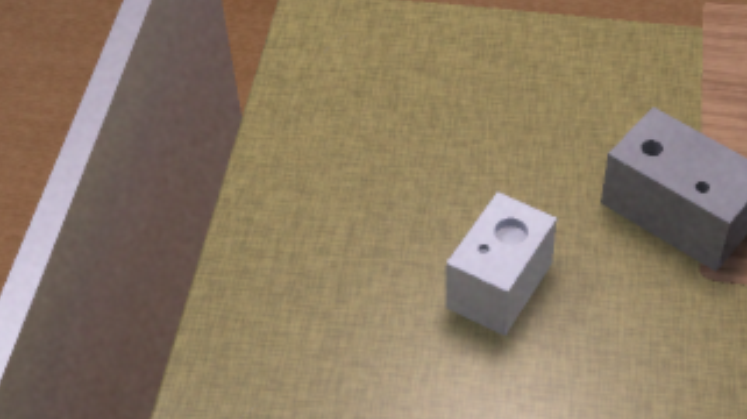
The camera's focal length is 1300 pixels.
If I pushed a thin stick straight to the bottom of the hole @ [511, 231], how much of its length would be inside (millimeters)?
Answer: 9 millimetres
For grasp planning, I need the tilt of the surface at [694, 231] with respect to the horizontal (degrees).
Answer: 90°
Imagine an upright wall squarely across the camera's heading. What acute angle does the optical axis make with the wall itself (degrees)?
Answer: 39°
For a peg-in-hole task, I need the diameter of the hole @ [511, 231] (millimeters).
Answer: 24 millimetres
